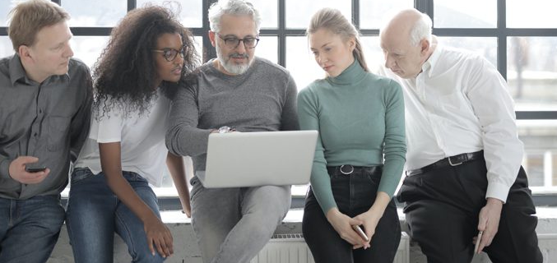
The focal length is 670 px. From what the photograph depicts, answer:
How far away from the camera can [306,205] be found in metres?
2.45

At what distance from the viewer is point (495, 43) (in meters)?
3.03

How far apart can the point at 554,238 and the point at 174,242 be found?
1536mm

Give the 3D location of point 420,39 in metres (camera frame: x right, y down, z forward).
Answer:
(0.53, -0.35, 2.50)

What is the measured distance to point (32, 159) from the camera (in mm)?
2199

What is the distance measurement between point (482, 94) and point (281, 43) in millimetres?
904

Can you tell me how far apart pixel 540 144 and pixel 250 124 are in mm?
1436

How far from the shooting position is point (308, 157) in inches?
85.6

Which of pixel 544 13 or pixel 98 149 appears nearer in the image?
pixel 98 149

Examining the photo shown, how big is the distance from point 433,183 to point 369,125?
32 cm

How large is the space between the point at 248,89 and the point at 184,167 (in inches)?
17.3

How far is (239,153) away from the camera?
6.88 feet

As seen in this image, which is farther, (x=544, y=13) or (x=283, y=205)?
(x=544, y=13)

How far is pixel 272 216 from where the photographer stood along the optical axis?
7.35ft

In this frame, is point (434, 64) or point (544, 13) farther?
point (544, 13)

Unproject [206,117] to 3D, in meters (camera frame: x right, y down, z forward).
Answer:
(-0.26, -0.05, 2.47)

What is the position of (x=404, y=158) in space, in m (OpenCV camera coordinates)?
(0.45, 0.10, 2.42)

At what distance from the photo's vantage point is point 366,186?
239 centimetres

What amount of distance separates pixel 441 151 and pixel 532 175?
0.83 m

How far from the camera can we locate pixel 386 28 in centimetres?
251

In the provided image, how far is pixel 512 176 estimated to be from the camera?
7.83ft
